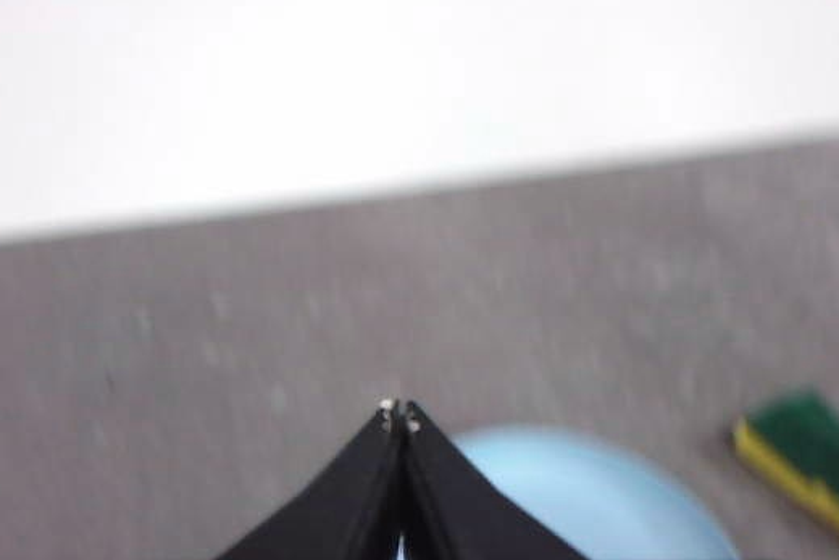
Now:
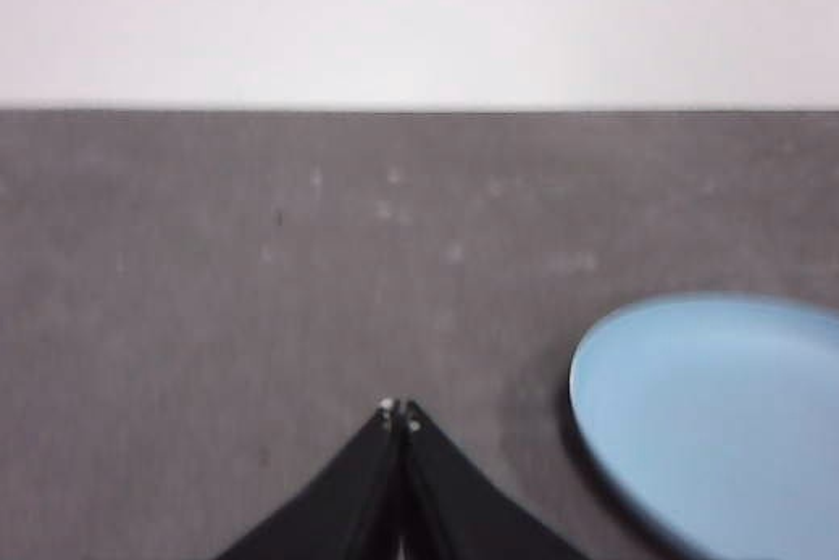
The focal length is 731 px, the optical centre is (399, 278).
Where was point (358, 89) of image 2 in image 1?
[179, 198]
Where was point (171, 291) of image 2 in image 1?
[5, 492]
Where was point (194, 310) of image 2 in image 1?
[29, 513]
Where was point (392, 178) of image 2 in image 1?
[217, 307]
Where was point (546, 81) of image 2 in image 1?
[357, 171]
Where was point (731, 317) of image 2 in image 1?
[502, 445]
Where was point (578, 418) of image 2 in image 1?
out of view
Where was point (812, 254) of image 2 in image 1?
[577, 346]
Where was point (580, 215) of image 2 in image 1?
[388, 329]
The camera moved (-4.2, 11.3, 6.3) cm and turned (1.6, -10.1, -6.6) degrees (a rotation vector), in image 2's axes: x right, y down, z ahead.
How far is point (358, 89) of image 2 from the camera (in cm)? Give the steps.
In image 1: (179, 198)
Lens distortion: small
Without the rotation = (179, 198) rotated by (-1.6, 10.1, 6.6) degrees = (323, 204)
Shift in y = 204 − 89 = 115 px
Pixels from centre = 204 − 278 = -74 px
Depth = (focal length × move down − pixels from centre × move ahead) ÷ shift = (731 × 11.3 − (-74) × 6.3) ÷ 115 = (8260.3 − (-466.2)) ÷ 115 = 8726.5 ÷ 115 = 75.9 cm
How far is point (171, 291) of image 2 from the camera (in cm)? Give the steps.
In image 1: (5, 492)
Lens distortion: small
Without the rotation = (5, 492) rotated by (-1.6, 10.1, 6.6) degrees = (135, 461)
Shift in y = 461 − 291 = 170 px
Pixels from centre = 461 − 278 = 183 px
Depth = (focal length × move down − pixels from centre × move ahead) ÷ shift = (731 × 11.3 − 183 × 6.3) ÷ 170 = (8260.3 − 1152.9) ÷ 170 = 7107.4 ÷ 170 = 41.8 cm
